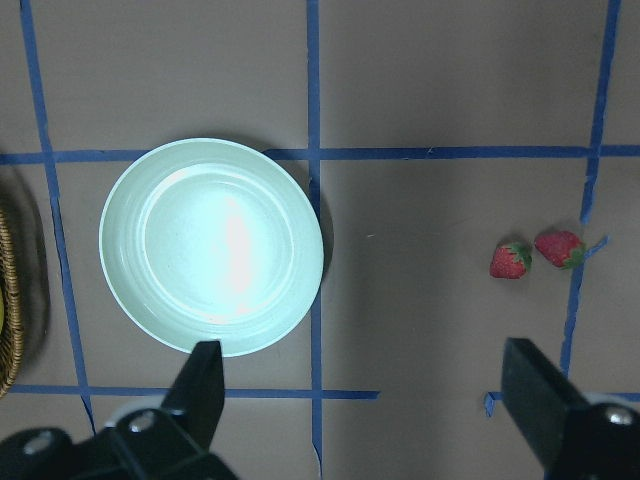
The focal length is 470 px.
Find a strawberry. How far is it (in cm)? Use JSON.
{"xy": [512, 257], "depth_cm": 39.2}
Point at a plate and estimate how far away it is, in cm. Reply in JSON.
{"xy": [212, 239], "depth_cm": 42.2}
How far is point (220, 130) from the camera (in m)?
0.403
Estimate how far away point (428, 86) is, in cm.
38.7
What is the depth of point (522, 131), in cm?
39.3
